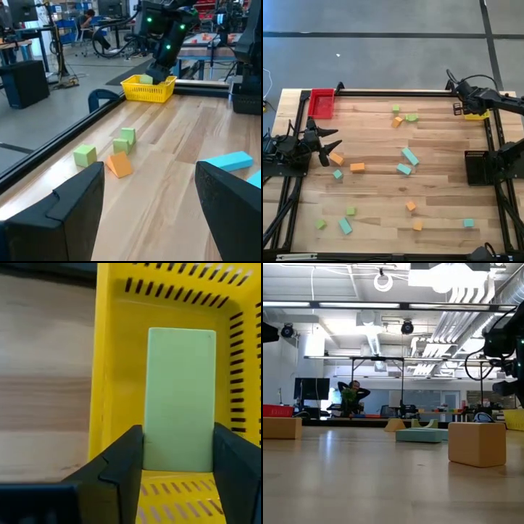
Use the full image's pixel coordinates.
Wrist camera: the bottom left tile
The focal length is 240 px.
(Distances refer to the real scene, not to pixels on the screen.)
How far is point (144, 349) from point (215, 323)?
6.2 cm

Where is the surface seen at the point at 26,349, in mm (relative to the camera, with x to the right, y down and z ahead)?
(-66, -28, 156)

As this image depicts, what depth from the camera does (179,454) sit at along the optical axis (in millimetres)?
96

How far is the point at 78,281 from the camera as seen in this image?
16.2 cm

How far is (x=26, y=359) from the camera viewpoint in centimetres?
15.5

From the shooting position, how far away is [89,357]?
0.533ft

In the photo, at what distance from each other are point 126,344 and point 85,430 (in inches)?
2.55

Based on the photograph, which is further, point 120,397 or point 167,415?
point 120,397

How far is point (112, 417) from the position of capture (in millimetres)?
158

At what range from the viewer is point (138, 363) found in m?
0.165

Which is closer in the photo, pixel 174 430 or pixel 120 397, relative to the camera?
pixel 174 430

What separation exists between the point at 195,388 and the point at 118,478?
0.054m

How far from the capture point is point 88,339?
6.43 inches

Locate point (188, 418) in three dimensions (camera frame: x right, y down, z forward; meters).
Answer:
(0.025, 0.011, 0.098)

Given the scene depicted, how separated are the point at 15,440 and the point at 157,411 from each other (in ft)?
0.330

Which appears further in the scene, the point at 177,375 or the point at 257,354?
the point at 257,354

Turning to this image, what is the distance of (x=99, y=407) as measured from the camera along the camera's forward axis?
10.3 centimetres
